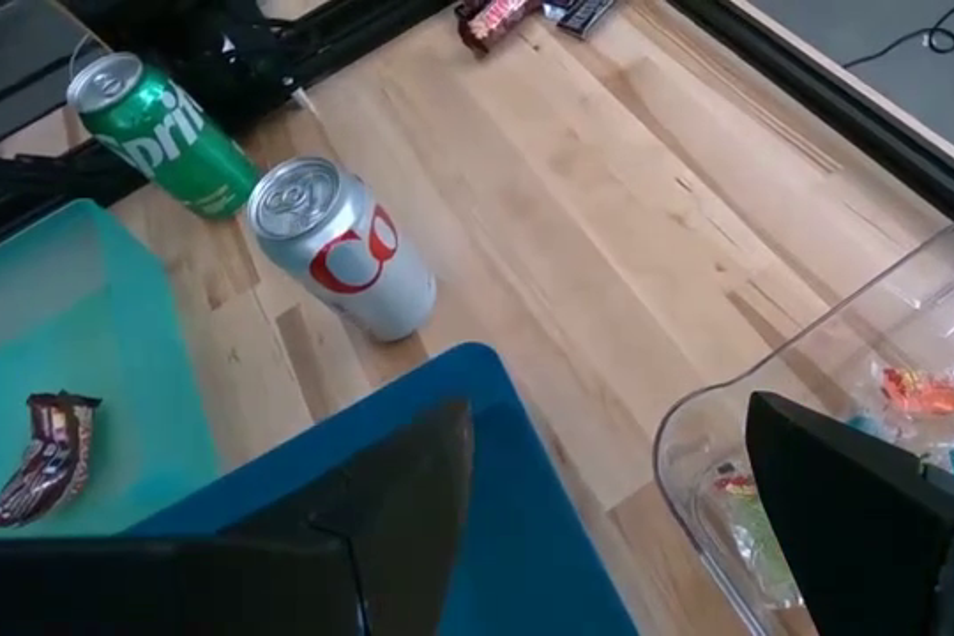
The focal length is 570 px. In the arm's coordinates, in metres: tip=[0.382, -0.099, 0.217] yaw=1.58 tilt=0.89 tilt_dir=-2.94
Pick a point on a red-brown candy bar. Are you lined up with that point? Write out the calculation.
Red-brown candy bar: pixel (48, 479)
Where the gripper would land, going straight down: (678, 555)
Error right in the image ~ -0.403 m
Error up in the image ~ 0.048 m
Image right, in the arm's axes = (cos(yaw), sin(yaw)) = (cos(1.58), sin(1.58)) = (-0.009, 1.000)
Image up, in the arm's axes = (-sin(yaw), cos(yaw)) = (-1.000, -0.009)
Move = error right * image right + error up * image up = -0.403 * (-0.009, 1.000) + 0.048 * (-1.000, -0.009) = (-0.044, -0.403) m
Goal = tip + move = (0.382, -0.099) + (-0.044, -0.403) = (0.338, -0.502) m
Length of the move = sqrt((-0.044)**2 + (-0.403)**2) = 0.405 m
Lined up (within 0.02 m)? 0.405 >= 0.02, so no
